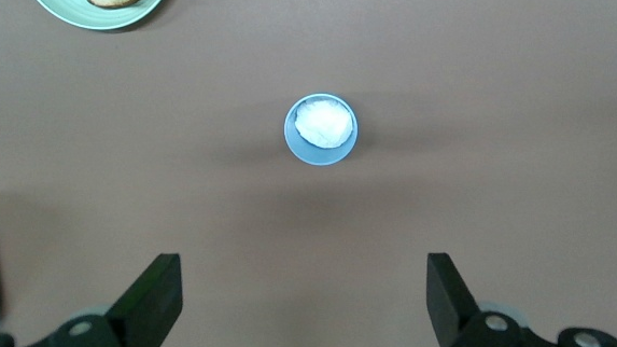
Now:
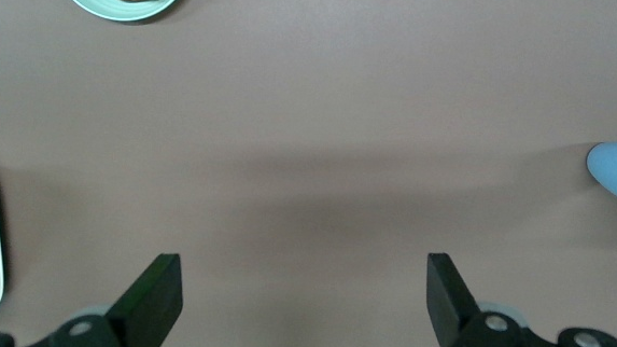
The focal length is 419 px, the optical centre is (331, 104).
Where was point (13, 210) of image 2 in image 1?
[1, 234]
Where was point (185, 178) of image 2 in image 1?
[180, 190]
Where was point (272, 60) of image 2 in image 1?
[264, 63]
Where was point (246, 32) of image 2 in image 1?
[234, 35]
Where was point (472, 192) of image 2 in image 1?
[479, 188]
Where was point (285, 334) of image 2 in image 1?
[294, 344]
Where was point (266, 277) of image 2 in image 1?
[271, 287]
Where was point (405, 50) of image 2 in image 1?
[403, 44]
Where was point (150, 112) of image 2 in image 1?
[139, 124]
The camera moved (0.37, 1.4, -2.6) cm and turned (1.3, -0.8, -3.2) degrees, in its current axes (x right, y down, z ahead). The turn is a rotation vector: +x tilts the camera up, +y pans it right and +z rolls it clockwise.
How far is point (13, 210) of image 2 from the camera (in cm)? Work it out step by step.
Same point in image 1: (1, 234)
Lens distortion: small
Without the rotation = (1, 234) rotated by (-1.3, 0.8, 3.2) degrees = (1, 225)
Parallax in y = 225 - 210 = 15 px
Pixels from centre = 225 - 104 = 121 px
Depth = (focal length · move down - pixels from centre · move ahead) / parallax = (419 · 1.4 - 121 · (-2.6)) / 15 = (586.6 - (-314.6)) / 15 = 901.2 / 15 = 60.1 cm
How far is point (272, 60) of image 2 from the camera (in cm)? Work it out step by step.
Same point in image 1: (264, 63)
Lens distortion: small
Without the rotation = (264, 63) rotated by (-1.3, 0.8, 3.2) degrees = (272, 69)
Parallax in y = 69 - 60 = 9 px, too small to triangulate
Estimated depth ≈ 56.9 cm
